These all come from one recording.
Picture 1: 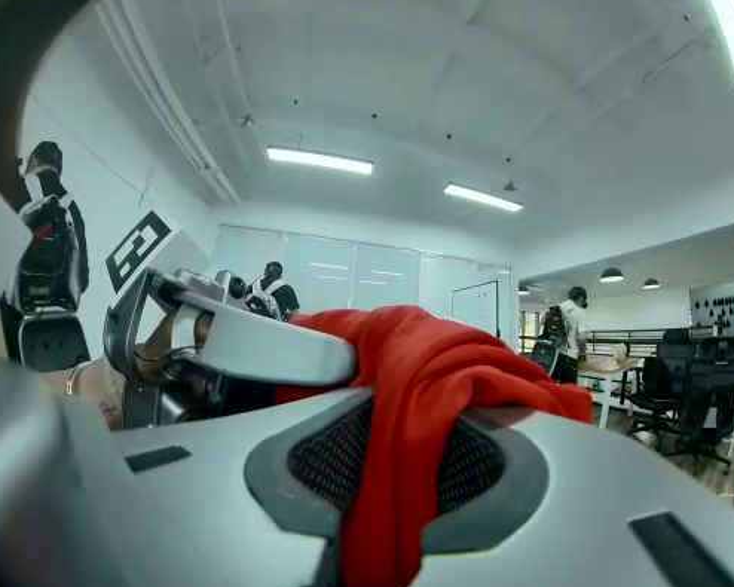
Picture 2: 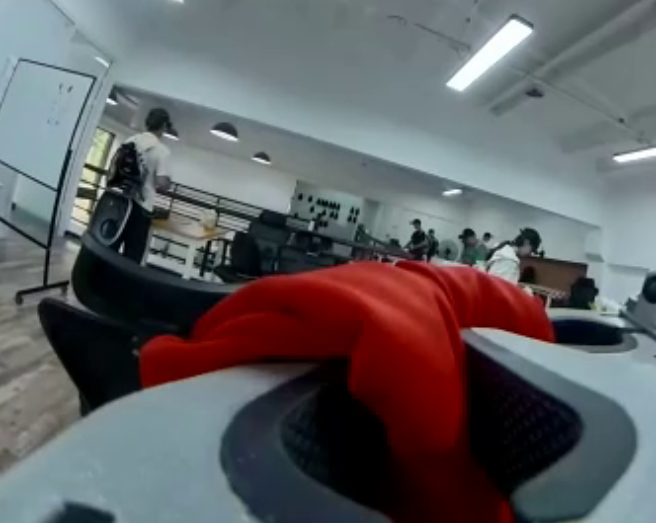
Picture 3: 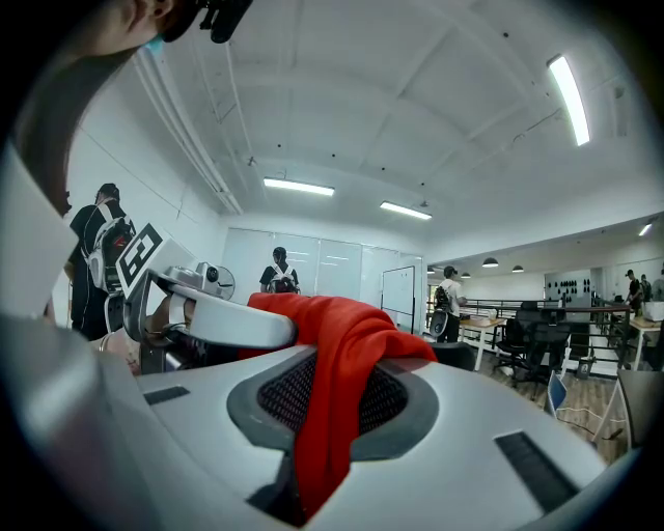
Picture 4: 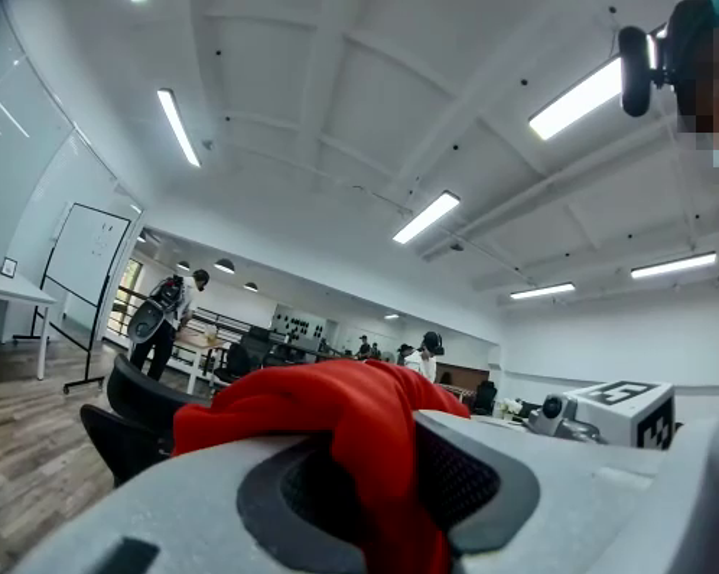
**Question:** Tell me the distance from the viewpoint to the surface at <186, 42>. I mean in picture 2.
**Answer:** 3.63 metres

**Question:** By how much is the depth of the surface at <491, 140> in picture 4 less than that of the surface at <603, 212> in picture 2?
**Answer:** 1.91 metres

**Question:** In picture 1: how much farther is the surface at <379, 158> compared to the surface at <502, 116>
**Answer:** 1.08 metres

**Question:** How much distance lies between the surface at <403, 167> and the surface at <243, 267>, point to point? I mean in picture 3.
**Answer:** 4.24 metres

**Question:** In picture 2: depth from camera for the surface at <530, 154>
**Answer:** 3.88 metres

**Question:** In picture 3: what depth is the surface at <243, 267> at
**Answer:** 3.35 metres

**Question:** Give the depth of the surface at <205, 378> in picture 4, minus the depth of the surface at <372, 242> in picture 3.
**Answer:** -1.07 metres

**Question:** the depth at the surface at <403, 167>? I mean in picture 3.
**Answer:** 2.92 metres

